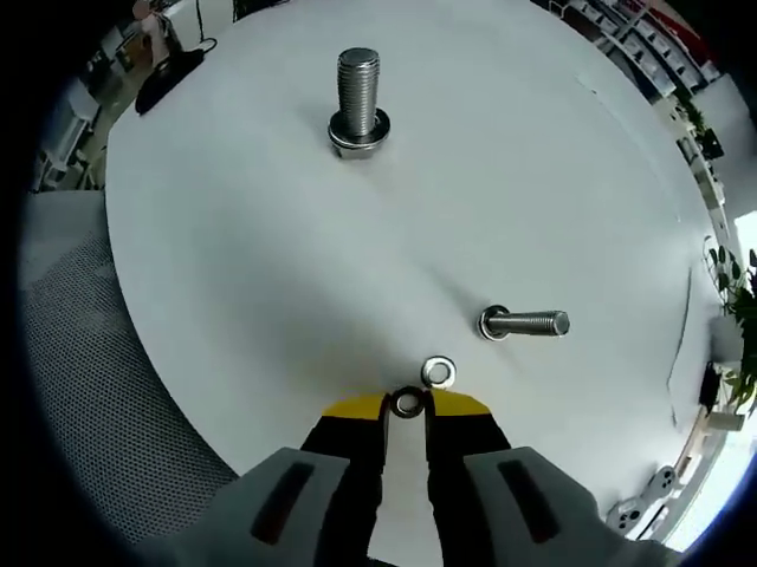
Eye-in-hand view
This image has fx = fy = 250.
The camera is 5 inches above the table.
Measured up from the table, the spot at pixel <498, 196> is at 0 inches.
